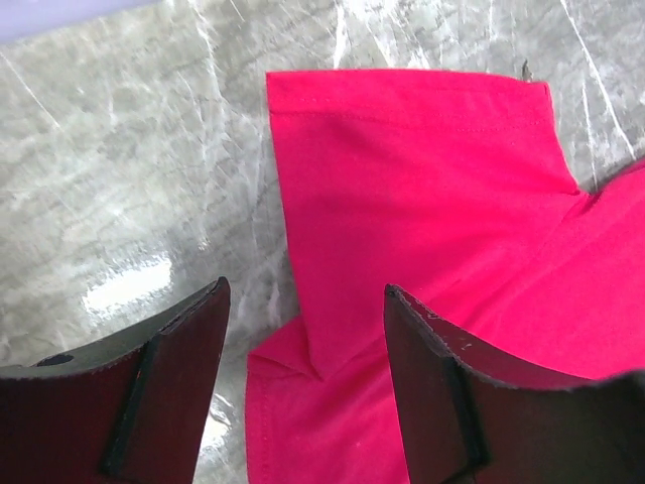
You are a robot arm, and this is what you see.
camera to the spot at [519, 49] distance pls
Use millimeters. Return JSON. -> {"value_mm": 221}
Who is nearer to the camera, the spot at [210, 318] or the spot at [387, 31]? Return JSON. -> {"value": "spot at [210, 318]"}
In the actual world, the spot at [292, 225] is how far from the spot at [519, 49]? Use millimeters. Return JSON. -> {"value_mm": 163}
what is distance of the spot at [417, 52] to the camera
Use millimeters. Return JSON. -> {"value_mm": 208}
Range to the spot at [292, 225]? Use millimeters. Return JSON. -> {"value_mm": 196}
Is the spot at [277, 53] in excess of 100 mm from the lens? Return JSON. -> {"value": true}
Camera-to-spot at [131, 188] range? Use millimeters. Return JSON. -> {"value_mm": 180}
